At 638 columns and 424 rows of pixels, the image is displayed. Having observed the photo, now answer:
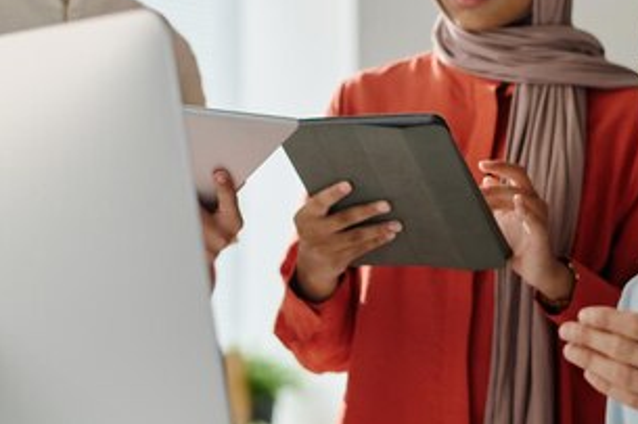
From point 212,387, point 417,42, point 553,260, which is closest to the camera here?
point 212,387

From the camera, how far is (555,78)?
6.53 feet

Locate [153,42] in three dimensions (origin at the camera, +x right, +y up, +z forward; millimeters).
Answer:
(-103, 106, 1014)

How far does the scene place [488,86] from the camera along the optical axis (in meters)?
2.04

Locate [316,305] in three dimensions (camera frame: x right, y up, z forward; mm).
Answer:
(-2, -115, 1987)

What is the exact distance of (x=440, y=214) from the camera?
5.76 feet

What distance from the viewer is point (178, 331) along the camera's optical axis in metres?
1.03

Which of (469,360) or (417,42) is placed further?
(417,42)

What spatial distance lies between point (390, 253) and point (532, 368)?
9.0 inches

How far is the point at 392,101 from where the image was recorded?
2.08m

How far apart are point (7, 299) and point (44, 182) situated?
0.31 feet

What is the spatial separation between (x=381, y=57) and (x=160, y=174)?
9.37 ft

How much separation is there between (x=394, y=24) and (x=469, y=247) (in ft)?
7.00

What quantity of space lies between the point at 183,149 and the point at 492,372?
3.26ft

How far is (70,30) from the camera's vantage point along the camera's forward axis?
105 cm

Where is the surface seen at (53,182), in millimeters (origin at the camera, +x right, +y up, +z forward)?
(-173, 19, 1068)

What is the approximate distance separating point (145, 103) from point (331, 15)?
3798mm

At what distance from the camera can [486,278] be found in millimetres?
1990

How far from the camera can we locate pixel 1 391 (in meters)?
1.13

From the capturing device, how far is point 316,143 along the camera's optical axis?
69.1 inches

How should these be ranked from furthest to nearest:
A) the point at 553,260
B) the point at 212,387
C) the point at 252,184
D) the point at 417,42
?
the point at 252,184 → the point at 417,42 → the point at 553,260 → the point at 212,387

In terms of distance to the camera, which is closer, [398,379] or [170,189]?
[170,189]

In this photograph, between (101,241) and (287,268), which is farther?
(287,268)
